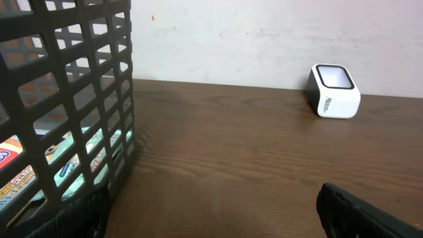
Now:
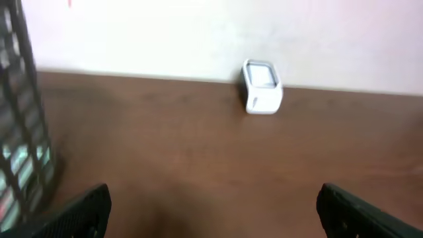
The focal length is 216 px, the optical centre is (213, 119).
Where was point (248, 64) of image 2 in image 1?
[319, 66]
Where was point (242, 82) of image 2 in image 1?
[311, 86]
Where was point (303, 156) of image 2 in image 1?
[395, 164]
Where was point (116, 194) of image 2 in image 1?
[185, 180]
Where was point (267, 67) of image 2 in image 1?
[340, 69]
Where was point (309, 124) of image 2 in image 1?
[398, 132]
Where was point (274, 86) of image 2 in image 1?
[351, 87]
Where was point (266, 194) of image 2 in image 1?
hidden
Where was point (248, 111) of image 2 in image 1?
[319, 114]
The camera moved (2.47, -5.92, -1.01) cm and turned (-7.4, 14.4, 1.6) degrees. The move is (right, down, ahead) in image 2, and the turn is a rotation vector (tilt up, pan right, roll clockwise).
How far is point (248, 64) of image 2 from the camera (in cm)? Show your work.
Same point in image 1: (319, 66)
Lens distortion: small
Without the rotation = (319, 66) rotated by (7.4, -14.4, -1.6) degrees = (259, 39)
Parallax in y = 39 - 64 = -25 px
Pixels from centre = 39 - 119 = -80 px
Depth = (focal length * move down - pixels from centre * move ahead) / parallax = (216 * (-5.92) - (-80) * (-1.01)) / (-25) = (-1278.72 - 80.8) / (-25) = -1359.52 / (-25) = 54.4 cm
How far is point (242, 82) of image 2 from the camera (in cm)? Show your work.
Same point in image 1: (311, 86)
Lens distortion: small
Without the rotation = (311, 86) rotated by (7.4, -14.4, -1.6) degrees = (252, 58)
Parallax in y = 58 - 82 = -24 px
Pixels from centre = 58 - 119 = -61 px
Depth = (focal length * move down - pixels from centre * move ahead) / parallax = (216 * (-5.92) - (-61) * (-1.01)) / (-24) = (-1278.72 - 61.61) / (-24) = -1340.33 / (-24) = 55.8 cm
